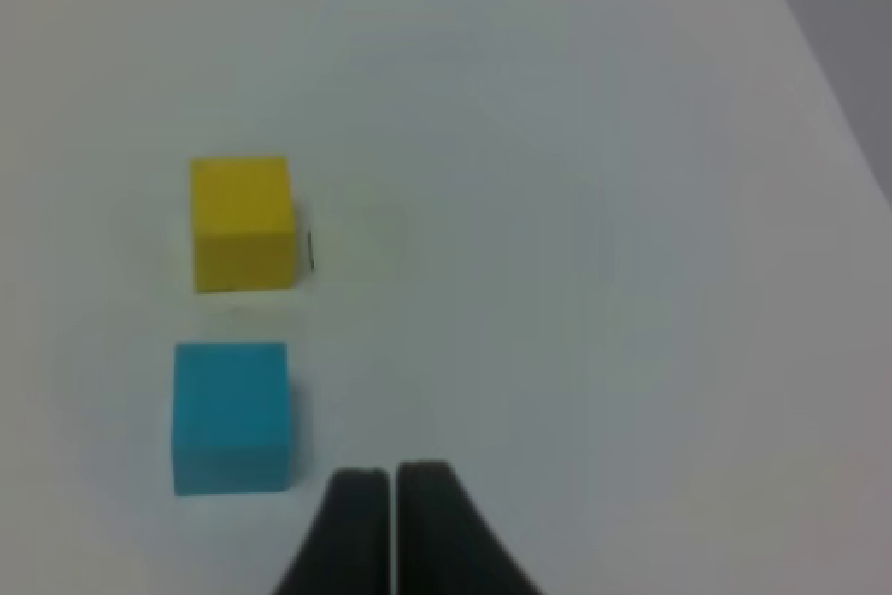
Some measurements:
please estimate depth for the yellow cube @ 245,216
Approx. 38.9cm
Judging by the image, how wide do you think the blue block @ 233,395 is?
Approx. 3.9cm
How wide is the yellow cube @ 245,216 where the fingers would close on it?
Approx. 3.8cm
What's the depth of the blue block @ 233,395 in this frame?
Approx. 34.3cm
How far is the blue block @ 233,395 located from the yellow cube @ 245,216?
Approx. 7.7cm
